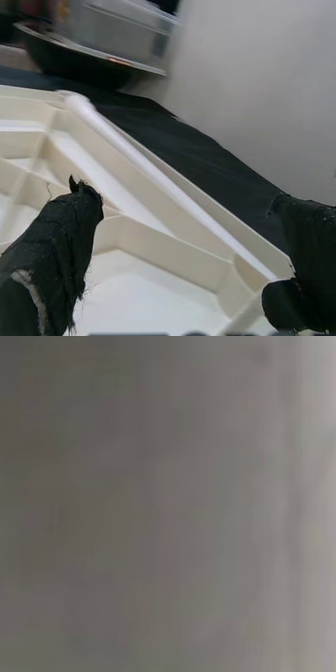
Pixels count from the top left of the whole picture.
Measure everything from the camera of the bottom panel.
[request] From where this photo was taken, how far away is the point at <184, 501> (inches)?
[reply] 1.9 inches
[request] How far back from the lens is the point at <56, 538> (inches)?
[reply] 1.9 inches
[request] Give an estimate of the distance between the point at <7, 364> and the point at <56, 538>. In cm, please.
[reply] 1.2 centimetres
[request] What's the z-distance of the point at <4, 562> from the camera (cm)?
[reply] 4.7 centimetres
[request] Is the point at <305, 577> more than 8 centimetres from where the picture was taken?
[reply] nope
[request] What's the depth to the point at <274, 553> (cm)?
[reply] 5.5 centimetres
